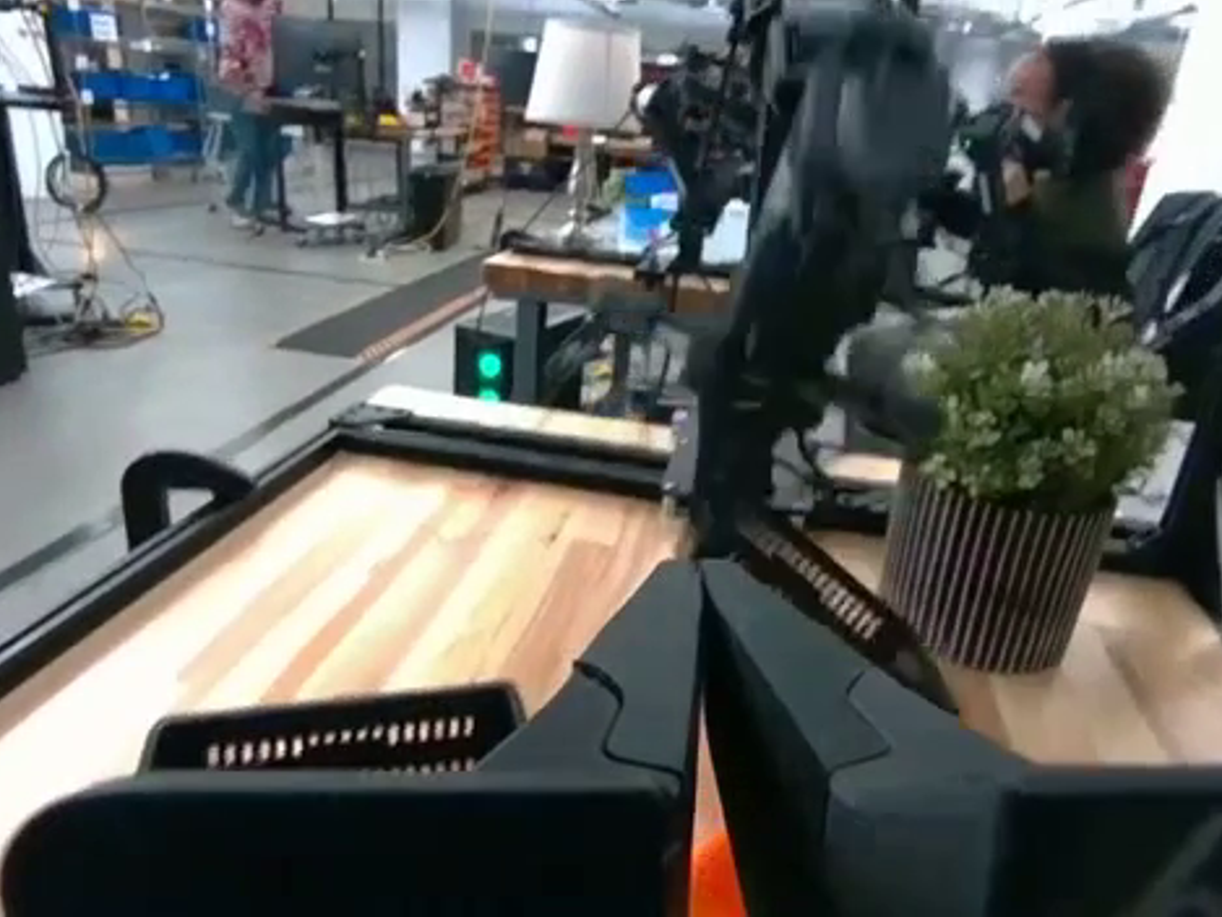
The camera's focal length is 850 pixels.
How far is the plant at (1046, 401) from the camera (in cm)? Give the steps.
Physical size ≈ 13.5 cm
Opposite edges: (929, 396), (1171, 408)
Size in pixels = sqrt((1171 - 929)^2 + (408 - 396)^2) = 242 px
Distance = focal length * physical size / size in pixels = 850 * 13.5 / 242 = 47.4 cm
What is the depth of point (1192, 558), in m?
0.67
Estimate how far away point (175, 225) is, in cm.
534.4
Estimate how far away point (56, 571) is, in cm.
202.7
